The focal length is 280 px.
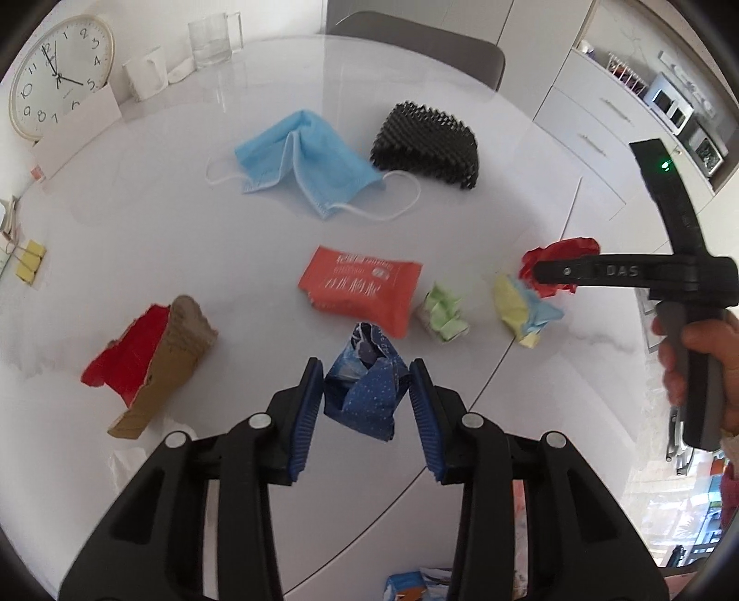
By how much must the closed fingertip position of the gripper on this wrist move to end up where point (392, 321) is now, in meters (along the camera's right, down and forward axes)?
(0.018, -0.022, 0.045)

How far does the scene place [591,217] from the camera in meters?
0.294

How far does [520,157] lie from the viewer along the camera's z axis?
12.48 inches

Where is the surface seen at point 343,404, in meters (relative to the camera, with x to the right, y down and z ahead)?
(-0.008, 0.039, 0.103)

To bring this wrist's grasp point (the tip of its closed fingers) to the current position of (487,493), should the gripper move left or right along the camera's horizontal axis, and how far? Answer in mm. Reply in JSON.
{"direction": "right", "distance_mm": 28}

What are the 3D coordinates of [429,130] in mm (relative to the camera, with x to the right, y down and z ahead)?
(71, -185, 264)

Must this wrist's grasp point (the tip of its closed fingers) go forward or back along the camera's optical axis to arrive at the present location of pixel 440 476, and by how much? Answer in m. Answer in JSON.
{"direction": "back", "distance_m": 0.066}

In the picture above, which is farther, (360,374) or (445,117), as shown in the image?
(445,117)

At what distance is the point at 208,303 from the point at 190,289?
0.022 meters

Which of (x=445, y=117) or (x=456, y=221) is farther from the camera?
(x=445, y=117)

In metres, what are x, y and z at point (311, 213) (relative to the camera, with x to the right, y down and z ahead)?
(-0.044, -0.073, 0.229)

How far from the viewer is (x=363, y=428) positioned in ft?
0.363

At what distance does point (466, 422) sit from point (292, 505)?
136mm

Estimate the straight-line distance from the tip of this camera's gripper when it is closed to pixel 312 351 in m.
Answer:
0.062

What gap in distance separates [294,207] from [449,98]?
34.7 centimetres

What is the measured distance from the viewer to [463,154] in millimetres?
255

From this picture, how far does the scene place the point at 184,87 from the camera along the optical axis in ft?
1.092

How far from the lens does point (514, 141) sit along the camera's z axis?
0.335m

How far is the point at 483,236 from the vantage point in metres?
0.241

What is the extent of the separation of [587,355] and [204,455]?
0.296 metres

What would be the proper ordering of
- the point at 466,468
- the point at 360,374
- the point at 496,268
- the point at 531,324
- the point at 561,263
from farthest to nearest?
the point at 496,268 → the point at 531,324 → the point at 561,263 → the point at 360,374 → the point at 466,468

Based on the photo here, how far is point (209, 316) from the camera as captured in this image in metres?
0.183

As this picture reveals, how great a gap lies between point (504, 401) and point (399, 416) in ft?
0.266

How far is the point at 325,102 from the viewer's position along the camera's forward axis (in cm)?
31.2

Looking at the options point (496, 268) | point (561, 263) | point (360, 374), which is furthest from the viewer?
point (496, 268)

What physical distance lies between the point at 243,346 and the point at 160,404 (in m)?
0.072

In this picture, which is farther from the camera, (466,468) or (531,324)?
(531,324)
